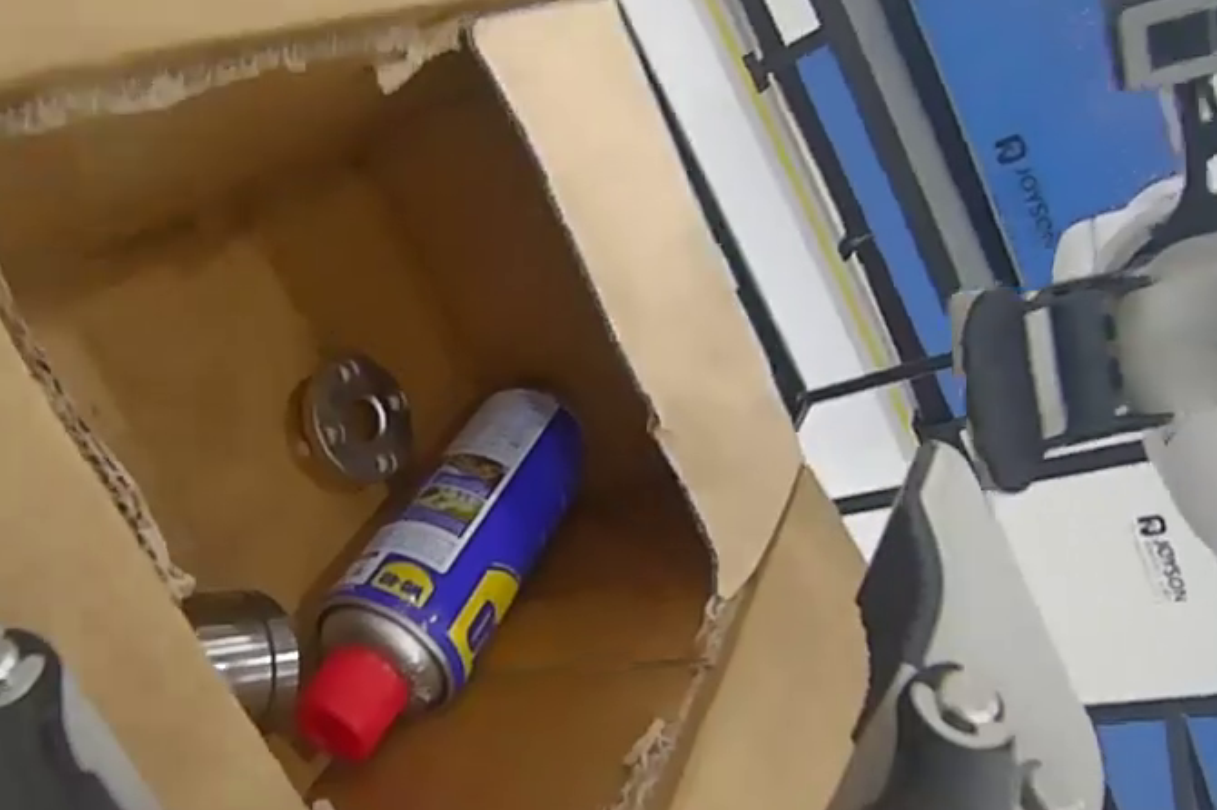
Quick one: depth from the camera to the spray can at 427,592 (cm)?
~33.3 cm
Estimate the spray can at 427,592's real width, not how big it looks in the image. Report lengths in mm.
~60 mm
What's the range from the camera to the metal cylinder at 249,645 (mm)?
~281 mm
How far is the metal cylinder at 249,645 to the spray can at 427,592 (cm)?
~7.5 cm
